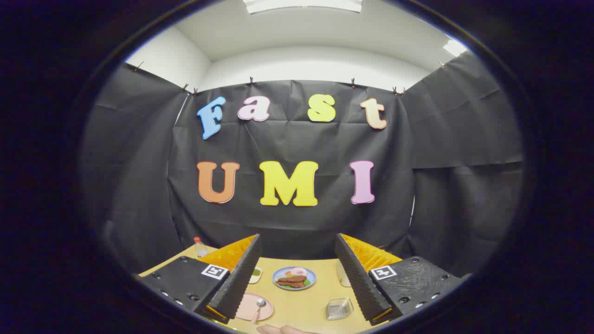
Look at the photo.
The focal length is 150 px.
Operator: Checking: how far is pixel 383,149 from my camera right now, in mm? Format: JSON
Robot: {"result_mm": 872}
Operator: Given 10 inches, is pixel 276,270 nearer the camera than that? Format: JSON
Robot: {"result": false}
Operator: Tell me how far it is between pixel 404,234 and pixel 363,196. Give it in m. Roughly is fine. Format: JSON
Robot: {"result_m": 0.48}
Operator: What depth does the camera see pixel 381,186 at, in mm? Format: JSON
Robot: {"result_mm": 858}
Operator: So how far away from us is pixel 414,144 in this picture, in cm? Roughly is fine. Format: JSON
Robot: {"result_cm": 82}
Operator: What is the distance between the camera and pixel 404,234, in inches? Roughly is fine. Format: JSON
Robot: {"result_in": 30}
